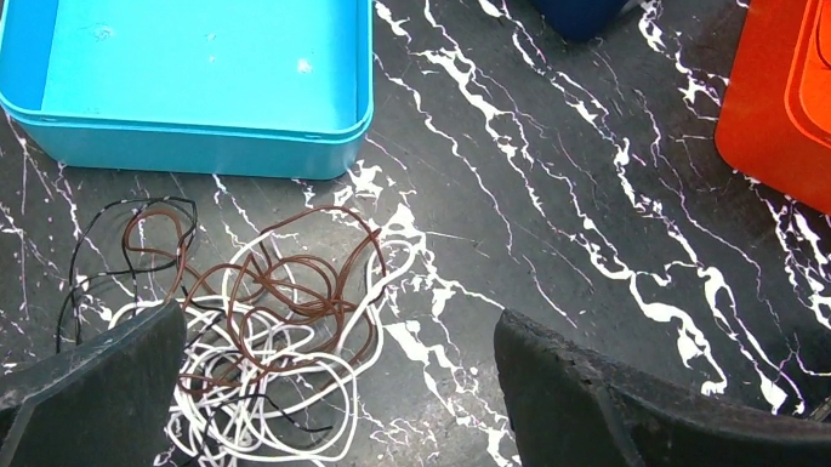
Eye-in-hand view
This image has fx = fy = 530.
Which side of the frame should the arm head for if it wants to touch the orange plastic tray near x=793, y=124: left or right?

right

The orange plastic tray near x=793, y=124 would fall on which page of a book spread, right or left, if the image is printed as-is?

right

